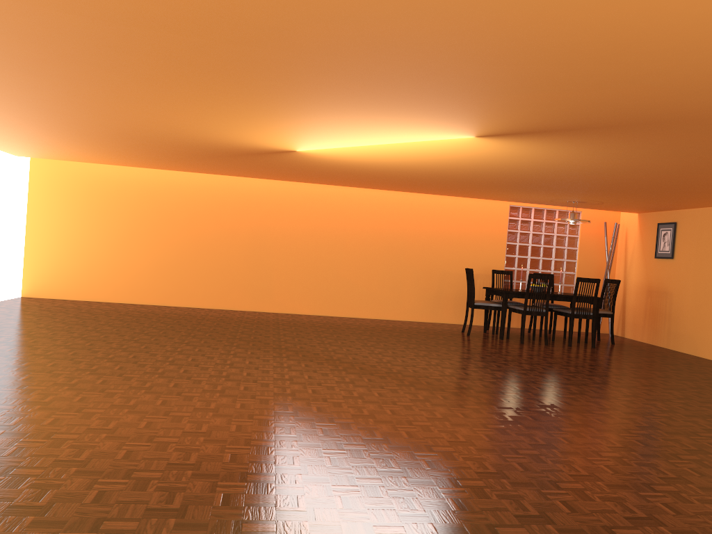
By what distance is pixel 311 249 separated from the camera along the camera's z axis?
27.1 feet

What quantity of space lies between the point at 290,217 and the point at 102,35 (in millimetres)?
5625

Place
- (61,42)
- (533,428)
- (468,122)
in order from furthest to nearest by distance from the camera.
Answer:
(468,122), (533,428), (61,42)

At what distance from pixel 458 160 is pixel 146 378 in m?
2.96

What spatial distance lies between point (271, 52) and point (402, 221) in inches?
231

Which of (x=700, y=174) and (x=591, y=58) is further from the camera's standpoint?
(x=700, y=174)

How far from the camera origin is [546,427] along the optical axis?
3427 millimetres

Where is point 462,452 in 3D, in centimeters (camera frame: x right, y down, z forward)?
(49, 86, 285)

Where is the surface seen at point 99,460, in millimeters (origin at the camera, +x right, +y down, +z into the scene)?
(-1001, 756, 2408)

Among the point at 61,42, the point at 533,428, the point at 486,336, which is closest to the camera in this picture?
the point at 61,42

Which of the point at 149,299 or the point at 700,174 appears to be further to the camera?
the point at 149,299

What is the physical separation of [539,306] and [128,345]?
459 cm

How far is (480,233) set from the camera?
8.57m

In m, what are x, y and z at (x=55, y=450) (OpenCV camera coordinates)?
(-1.21, 0.74, 2.48)

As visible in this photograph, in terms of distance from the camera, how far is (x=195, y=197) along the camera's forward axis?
8033mm

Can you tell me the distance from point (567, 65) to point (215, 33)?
142cm

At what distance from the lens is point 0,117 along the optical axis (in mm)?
4749

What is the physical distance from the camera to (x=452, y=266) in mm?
8538

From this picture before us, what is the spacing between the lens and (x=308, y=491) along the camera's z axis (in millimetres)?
2258

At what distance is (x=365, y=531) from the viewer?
197 cm

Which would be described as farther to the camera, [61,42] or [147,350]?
[147,350]

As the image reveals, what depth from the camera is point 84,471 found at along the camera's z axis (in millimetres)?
2285

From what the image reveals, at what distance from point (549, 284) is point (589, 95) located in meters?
4.33
